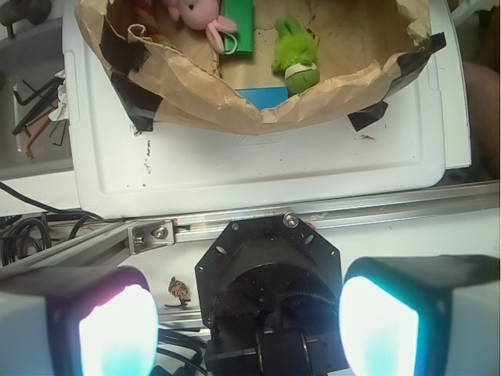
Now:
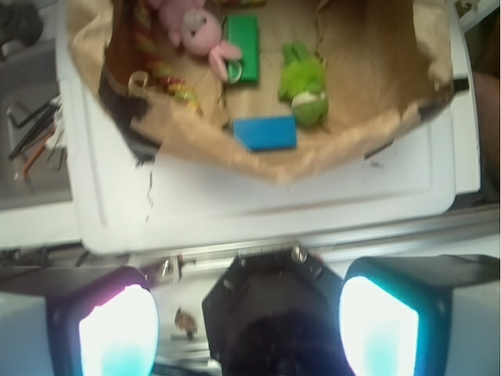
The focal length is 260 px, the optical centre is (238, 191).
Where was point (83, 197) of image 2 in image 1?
[83, 163]
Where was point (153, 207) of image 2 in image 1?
[150, 174]
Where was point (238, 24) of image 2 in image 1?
[234, 1]
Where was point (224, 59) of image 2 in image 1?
[220, 31]
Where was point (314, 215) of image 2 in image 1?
[306, 184]
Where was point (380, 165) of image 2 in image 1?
[370, 138]
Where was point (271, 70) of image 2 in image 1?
[266, 45]
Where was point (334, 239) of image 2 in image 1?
[326, 208]
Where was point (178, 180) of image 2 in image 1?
[175, 148]
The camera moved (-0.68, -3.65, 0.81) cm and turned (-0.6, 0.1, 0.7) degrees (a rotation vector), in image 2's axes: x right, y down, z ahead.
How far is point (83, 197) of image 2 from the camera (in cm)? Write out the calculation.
Same point in image 1: (83, 163)
Lens distortion: small
With the camera's turn undone = (83, 163) rotated by (0.6, -0.1, -0.7) degrees = (82, 162)
Parallax in y = 162 - 197 = -35 px
Pixels from centre = 162 - 191 = -29 px
Depth = (focal length × move down - pixels from centre × move ahead) / parallax = (260 × (-3.65) - (-29) × 0.81) / (-35) = (-949 - (-23.49)) / (-35) = -925.51 / (-35) = 26.4 cm
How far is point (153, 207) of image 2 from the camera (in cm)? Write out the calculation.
Same point in image 1: (150, 174)
Lens distortion: small
With the camera's turn undone = (150, 174) rotated by (0.6, -0.1, -0.7) degrees = (149, 172)
Parallax in y = 172 - 207 = -35 px
Pixels from centre = 172 - 191 = -19 px
Depth = (focal length × move down - pixels from centre × move ahead) / parallax = (260 × (-3.65) - (-19) × 0.81) / (-35) = (-949 - (-15.39)) / (-35) = -933.61 / (-35) = 26.7 cm
